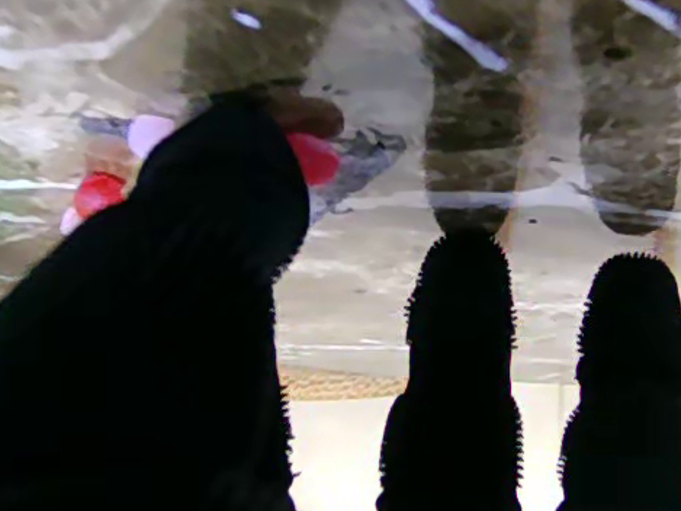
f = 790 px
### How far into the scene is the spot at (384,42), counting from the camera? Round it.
4 in

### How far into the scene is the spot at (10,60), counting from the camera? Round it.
4 in

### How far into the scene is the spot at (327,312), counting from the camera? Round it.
10 in

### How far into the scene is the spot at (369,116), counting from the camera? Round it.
4 in

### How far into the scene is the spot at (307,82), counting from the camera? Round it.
4 in

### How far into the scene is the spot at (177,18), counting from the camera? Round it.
4 in

